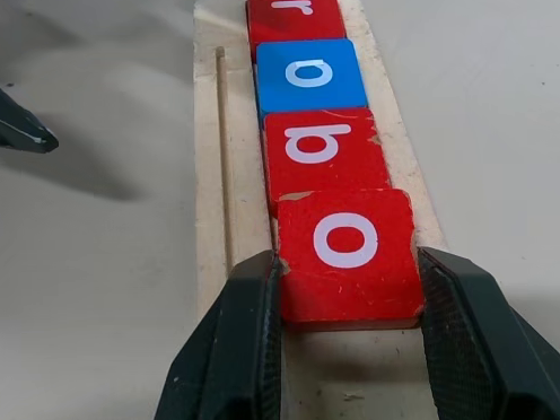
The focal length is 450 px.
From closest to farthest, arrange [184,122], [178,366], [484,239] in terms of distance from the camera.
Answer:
[178,366] < [484,239] < [184,122]

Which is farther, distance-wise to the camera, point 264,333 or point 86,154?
point 86,154

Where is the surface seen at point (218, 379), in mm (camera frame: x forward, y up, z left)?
(61, -23, 8)

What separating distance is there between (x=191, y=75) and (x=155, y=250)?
0.214ft

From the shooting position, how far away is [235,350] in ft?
0.211

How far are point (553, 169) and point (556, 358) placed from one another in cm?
7.5

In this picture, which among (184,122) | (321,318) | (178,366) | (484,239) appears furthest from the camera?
(184,122)

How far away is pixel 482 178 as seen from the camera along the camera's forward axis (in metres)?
0.118

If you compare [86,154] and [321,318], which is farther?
[86,154]

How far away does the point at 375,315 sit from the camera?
0.279 ft

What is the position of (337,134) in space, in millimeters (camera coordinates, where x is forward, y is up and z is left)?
(119, 20, -15)

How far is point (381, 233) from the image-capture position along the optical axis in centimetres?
9.5

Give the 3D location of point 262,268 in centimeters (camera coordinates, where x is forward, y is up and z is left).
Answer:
(8.7, -1.1, 0.3)

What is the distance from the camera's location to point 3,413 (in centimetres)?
9.3

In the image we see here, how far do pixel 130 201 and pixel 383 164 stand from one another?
68mm

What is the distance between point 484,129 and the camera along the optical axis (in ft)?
0.419

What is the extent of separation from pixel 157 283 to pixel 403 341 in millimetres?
58

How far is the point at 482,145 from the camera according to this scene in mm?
124

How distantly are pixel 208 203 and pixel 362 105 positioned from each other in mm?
51

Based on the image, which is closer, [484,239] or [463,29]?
[484,239]

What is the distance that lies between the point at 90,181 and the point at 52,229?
0.055 feet

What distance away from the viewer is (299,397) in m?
0.088

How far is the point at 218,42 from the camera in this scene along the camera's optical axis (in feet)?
0.496
